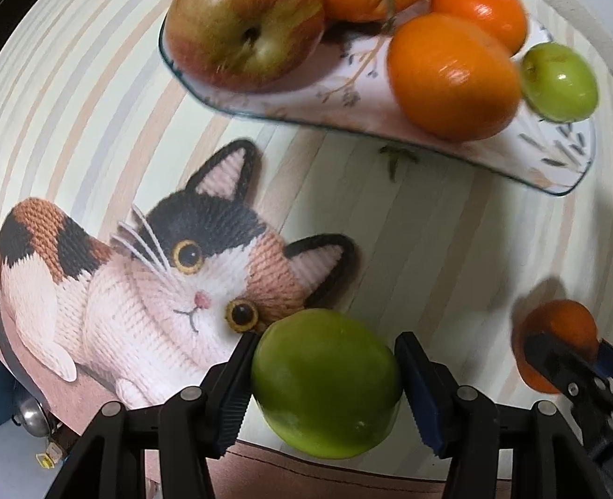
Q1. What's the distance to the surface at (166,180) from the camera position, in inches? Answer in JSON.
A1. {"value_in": 5.1}

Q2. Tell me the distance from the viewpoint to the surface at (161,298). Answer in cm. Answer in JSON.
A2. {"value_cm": 13.0}

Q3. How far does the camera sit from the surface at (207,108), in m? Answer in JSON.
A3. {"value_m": 0.130}

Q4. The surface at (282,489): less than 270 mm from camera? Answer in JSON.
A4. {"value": true}

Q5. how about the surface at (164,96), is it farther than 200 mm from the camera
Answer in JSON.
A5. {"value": false}

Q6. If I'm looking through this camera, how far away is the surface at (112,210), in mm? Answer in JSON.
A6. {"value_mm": 129}

